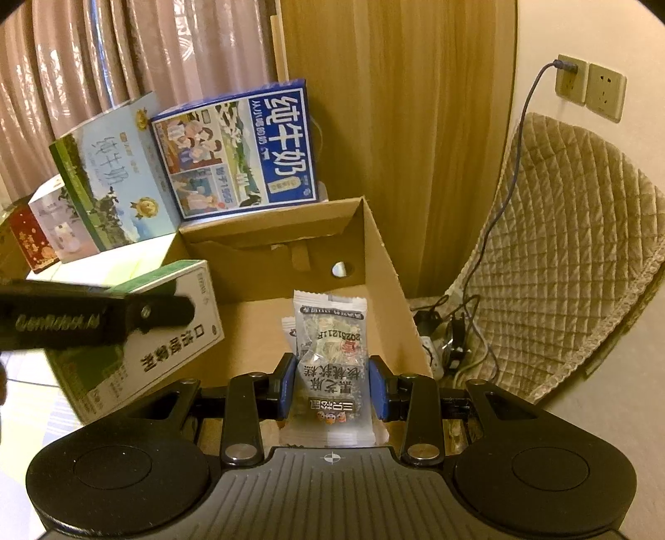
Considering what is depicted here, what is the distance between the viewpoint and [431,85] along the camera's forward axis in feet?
1.72

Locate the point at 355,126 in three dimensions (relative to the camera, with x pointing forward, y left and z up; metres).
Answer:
(0.574, -0.049, 0.329)

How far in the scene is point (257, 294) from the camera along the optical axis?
15.74 inches

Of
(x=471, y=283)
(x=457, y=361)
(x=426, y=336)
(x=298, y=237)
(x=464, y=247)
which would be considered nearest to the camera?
(x=298, y=237)

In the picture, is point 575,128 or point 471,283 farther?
point 471,283

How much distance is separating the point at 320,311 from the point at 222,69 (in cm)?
142.1

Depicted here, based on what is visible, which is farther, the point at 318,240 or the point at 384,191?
the point at 384,191

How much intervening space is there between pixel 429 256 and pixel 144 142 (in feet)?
2.48

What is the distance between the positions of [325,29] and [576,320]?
68.1 centimetres

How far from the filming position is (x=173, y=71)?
1.00m

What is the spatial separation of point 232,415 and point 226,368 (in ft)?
0.95

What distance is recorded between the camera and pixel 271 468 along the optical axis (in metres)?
0.05

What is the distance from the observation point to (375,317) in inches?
14.35

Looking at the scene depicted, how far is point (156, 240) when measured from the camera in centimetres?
54.7

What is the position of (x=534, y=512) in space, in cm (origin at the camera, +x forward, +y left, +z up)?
(3.4, -3.5, -3.8)

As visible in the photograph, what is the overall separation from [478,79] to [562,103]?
19.7 centimetres

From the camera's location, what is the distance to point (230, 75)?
110.2cm

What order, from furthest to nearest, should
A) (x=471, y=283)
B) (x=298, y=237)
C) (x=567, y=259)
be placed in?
(x=471, y=283)
(x=567, y=259)
(x=298, y=237)

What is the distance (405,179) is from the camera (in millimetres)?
678

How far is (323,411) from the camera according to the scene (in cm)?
12.9

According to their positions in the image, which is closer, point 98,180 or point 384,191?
point 98,180

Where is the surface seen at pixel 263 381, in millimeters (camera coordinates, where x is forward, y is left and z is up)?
(101, 23, -32)

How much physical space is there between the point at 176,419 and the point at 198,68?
4.740 ft
